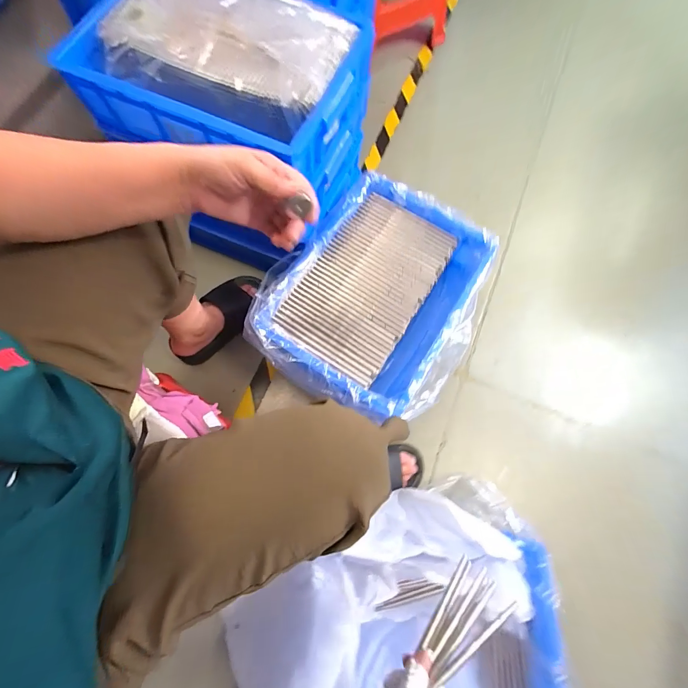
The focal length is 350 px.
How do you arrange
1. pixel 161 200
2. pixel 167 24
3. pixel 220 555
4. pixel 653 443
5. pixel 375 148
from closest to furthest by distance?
pixel 220 555, pixel 161 200, pixel 167 24, pixel 653 443, pixel 375 148

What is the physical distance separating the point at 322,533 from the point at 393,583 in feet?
1.375

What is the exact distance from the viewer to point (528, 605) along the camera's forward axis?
0.563 metres

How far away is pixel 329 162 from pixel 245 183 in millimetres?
356

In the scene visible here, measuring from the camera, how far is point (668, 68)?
1205 mm

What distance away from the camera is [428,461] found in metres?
0.740

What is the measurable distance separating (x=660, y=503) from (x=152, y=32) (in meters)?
1.322

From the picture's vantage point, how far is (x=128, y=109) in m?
0.541

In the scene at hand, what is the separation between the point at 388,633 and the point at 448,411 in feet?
1.454

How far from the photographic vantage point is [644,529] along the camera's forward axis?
2.602ft

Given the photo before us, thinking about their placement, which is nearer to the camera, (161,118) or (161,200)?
(161,200)

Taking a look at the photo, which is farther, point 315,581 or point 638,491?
point 638,491

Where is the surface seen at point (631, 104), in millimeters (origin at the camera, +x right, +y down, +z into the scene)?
(1066, -887, 1296)

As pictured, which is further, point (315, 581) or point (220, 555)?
point (315, 581)

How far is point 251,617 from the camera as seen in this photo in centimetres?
64.1

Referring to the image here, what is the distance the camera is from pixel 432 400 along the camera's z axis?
2.356 ft

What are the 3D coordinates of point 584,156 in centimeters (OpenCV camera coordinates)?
(92.4, -72.1, 134.2)

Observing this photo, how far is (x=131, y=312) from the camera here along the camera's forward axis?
444 millimetres

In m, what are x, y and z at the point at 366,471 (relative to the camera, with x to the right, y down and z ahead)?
(0.020, 0.117, 0.322)

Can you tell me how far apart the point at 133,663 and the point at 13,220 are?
42.0 centimetres

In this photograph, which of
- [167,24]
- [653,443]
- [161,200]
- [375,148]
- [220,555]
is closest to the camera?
[220,555]

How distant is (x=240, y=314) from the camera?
76.0 centimetres

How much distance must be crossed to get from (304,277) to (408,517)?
475 mm
